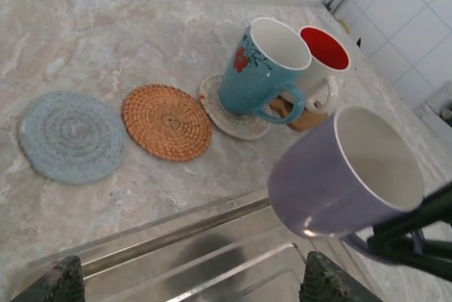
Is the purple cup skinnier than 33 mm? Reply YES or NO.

NO.

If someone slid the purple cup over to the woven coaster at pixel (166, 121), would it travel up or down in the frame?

Up.

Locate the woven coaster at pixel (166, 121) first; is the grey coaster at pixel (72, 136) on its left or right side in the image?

Left.

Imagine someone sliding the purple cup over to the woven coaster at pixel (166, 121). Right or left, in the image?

Left.

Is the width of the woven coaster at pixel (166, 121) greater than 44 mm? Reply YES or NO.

YES.

